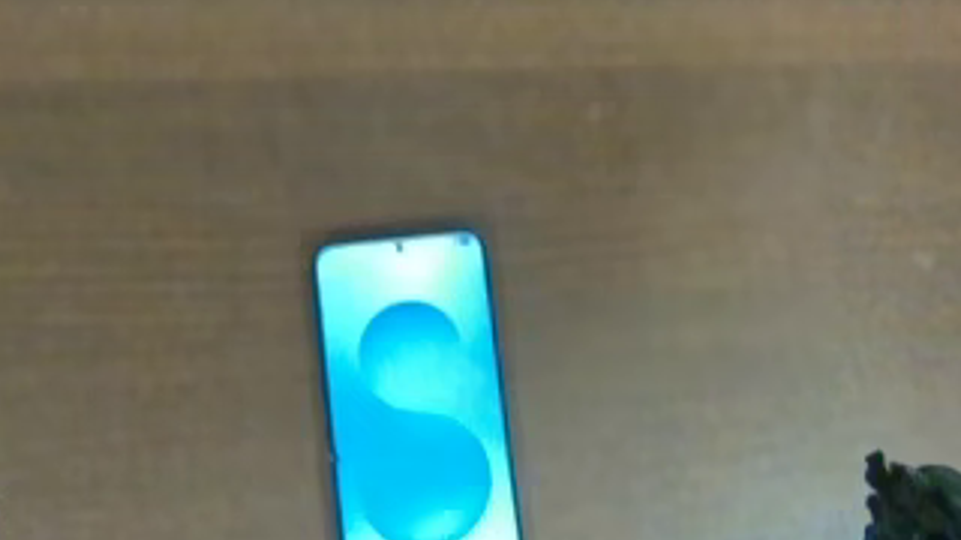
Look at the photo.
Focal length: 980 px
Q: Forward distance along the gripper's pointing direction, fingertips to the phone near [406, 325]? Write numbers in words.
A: Eleven inches.
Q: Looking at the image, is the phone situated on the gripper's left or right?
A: Left.
